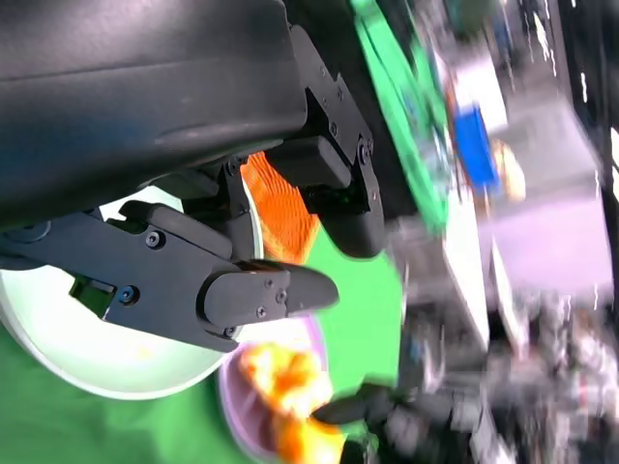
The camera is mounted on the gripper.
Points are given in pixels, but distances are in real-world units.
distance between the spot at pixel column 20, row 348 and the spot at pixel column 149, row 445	14 cm.
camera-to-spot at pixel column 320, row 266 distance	62 cm.
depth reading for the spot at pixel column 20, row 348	27 cm.
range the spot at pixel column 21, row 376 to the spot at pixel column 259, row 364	21 cm.
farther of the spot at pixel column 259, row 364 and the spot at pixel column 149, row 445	The spot at pixel column 259, row 364.
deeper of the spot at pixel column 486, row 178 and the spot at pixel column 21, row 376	The spot at pixel column 486, row 178.
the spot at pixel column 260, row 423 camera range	43 cm.
